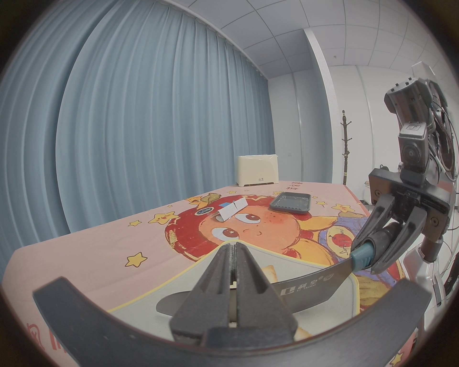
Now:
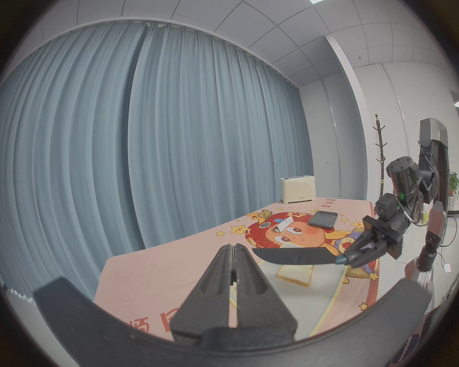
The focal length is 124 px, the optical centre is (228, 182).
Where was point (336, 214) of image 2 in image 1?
[308, 196]
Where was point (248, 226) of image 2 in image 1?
[179, 213]
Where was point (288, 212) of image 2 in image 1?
[243, 195]
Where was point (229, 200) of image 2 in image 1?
[178, 187]
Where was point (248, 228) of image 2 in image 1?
[178, 215]
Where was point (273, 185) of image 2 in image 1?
[232, 173]
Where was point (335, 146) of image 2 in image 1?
[299, 139]
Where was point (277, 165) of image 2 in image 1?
[237, 152]
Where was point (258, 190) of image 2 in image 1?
[215, 177]
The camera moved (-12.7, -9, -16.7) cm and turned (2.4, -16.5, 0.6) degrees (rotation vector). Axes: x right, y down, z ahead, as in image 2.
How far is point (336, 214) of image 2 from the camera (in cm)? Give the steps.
In image 1: (308, 196)
Lens distortion: too large to triangulate
Depth by eye ~ 45.1 cm
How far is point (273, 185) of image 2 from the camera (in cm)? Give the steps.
In image 1: (232, 173)
Lens distortion: small
Without the rotation = (232, 173) rotated by (-2.4, 16.5, -0.6) degrees = (269, 178)
Shift in y = 178 - 185 = -7 px, too small to triangulate
Depth by eye ~ 164.5 cm
